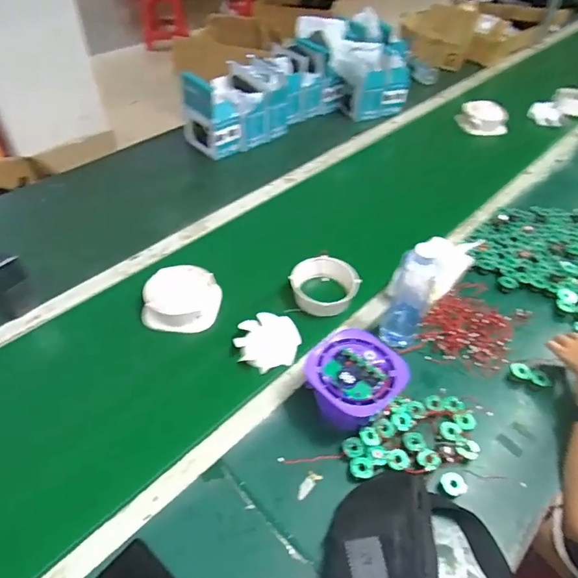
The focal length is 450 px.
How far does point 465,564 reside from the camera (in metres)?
0.60

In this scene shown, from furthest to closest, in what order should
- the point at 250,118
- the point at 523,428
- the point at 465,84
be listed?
the point at 465,84 → the point at 250,118 → the point at 523,428

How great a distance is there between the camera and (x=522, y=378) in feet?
2.60

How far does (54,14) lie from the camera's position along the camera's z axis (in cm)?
215.1

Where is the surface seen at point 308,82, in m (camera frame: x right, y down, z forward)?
(0.055, -0.590, 1.293)

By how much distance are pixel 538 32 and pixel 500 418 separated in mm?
1785

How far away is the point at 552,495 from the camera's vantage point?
0.69 m

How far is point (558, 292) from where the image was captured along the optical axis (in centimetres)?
92.8

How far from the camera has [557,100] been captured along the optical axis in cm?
145.3

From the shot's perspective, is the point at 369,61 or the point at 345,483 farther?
the point at 369,61

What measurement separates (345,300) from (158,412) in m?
0.40

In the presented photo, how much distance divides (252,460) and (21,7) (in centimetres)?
241.8

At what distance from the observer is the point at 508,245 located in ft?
3.36

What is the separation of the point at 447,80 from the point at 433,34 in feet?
0.64

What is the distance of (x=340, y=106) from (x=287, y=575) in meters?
1.26

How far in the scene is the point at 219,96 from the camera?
1174mm

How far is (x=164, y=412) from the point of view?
0.78 m

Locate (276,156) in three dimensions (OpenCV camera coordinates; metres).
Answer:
(-0.034, -0.379, 1.291)

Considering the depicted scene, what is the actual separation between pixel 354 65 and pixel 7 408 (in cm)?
120.8

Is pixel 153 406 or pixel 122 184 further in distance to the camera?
pixel 122 184

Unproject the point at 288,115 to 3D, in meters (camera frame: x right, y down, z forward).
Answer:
(-0.001, -0.513, 1.335)

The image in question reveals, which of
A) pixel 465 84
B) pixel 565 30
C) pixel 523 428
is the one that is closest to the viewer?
pixel 523 428

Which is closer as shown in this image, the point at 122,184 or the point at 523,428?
the point at 523,428
